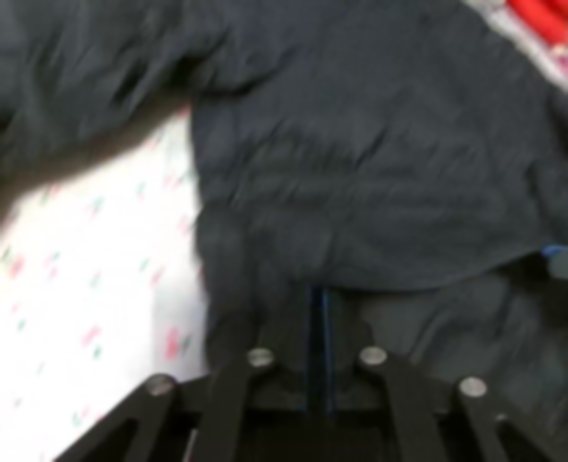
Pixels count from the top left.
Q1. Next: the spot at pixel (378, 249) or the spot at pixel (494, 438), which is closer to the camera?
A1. The spot at pixel (494, 438).

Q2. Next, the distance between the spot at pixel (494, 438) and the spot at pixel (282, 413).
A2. ~2.0 inches.

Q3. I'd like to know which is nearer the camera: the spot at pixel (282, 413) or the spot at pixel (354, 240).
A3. The spot at pixel (282, 413).

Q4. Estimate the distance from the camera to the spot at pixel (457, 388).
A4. ~2.6 inches.

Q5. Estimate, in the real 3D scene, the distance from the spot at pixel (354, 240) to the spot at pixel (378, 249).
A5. ~0.7 inches.

